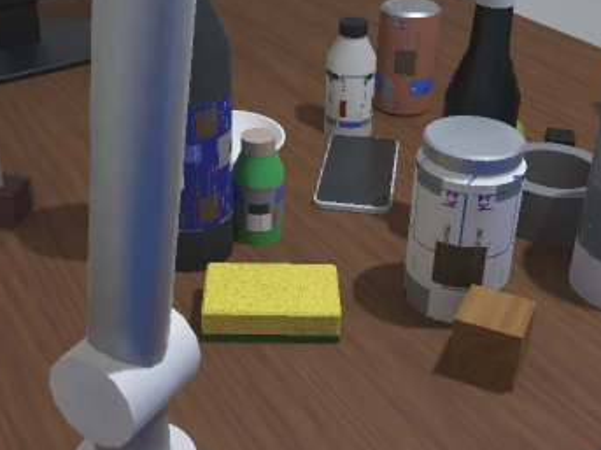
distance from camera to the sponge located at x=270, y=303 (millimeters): 667
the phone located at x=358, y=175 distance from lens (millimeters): 883
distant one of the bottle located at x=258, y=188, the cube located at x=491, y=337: bottle
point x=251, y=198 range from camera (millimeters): 761
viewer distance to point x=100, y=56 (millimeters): 368
